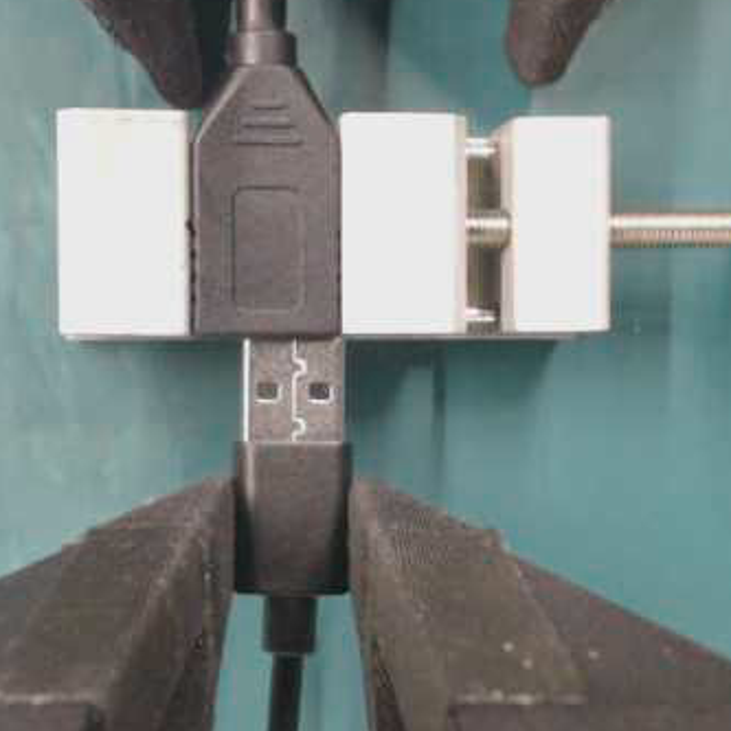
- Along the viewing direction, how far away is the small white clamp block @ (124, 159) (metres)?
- 0.146 m.
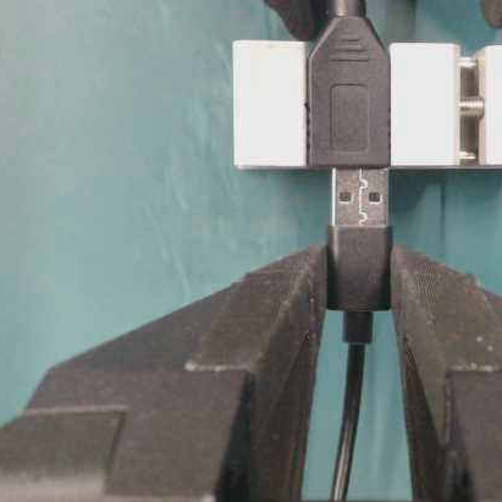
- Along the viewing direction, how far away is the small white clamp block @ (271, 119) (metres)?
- 0.148 m.
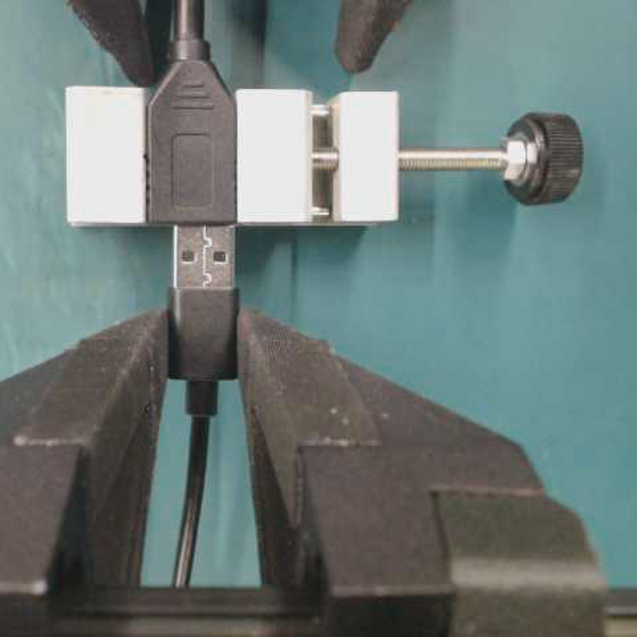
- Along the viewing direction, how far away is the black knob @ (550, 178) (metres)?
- 0.164 m.
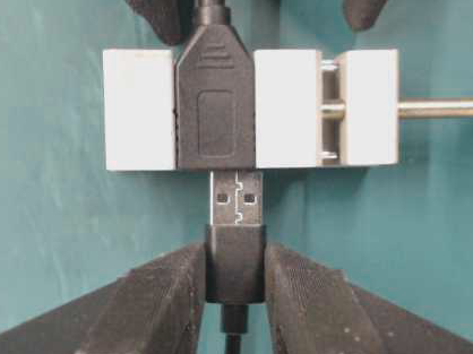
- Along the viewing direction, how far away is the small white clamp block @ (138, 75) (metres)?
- 0.141 m.
